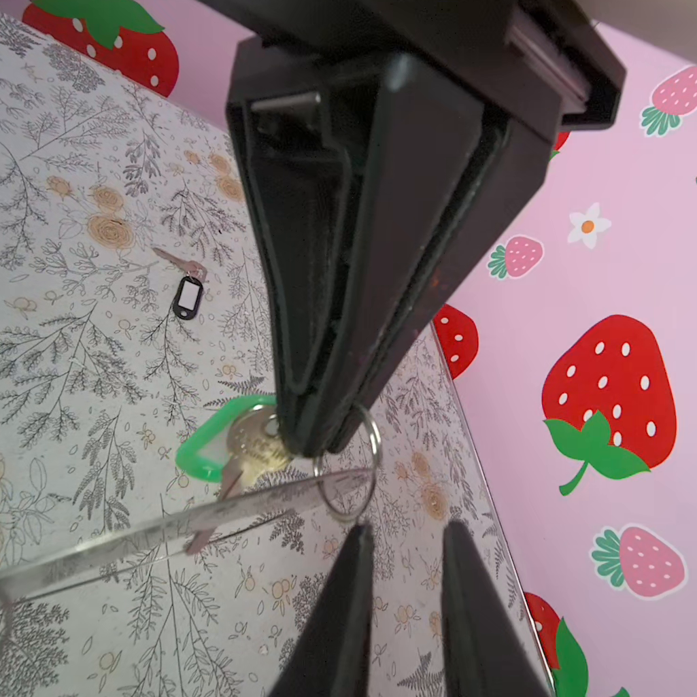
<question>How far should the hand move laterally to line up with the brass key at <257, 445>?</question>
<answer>I'd say 3.6 centimetres left.</answer>
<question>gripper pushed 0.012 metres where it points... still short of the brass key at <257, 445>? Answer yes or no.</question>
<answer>Yes</answer>
